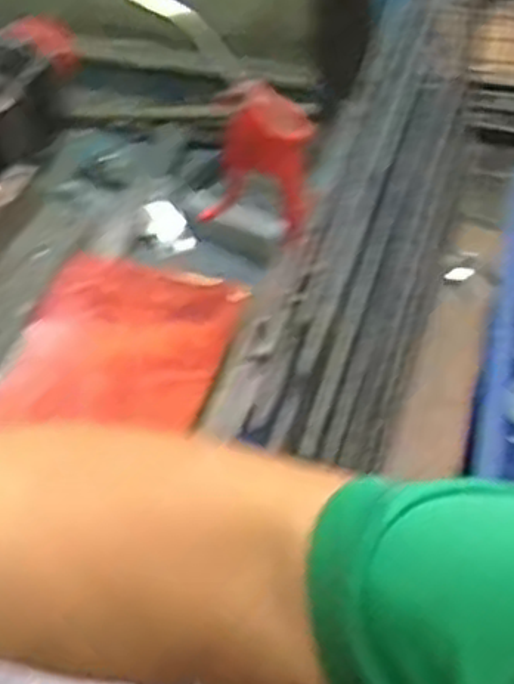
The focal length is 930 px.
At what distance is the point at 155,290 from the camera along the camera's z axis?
711mm

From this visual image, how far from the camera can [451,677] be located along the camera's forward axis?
0.915 ft

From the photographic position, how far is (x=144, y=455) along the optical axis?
1.086 ft

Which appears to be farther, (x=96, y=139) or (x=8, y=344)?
(x=96, y=139)

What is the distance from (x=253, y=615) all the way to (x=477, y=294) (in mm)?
1446

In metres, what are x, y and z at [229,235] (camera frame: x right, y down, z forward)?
(-0.024, -0.091, 0.789)

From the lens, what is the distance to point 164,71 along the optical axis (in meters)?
0.951

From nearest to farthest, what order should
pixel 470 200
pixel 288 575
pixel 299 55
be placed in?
pixel 288 575 < pixel 299 55 < pixel 470 200

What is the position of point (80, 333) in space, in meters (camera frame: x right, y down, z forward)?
(-0.132, -0.007, 0.689)

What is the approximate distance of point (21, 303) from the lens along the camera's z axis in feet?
2.319

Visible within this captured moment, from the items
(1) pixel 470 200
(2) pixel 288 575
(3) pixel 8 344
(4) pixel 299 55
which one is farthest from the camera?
(1) pixel 470 200

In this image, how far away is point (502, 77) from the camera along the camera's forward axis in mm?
1942

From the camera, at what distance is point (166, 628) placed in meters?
0.330

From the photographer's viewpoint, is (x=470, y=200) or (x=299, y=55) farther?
(x=470, y=200)

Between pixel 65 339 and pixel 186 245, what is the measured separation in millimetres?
166

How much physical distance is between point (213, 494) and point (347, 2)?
593 millimetres

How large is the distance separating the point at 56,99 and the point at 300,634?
0.652 metres

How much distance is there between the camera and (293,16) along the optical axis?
0.838 metres

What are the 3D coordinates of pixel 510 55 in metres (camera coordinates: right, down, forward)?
(0.507, -0.577, 1.857)

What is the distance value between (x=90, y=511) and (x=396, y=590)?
0.106m

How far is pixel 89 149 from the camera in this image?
87.4cm

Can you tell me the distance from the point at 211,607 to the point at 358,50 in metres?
0.630
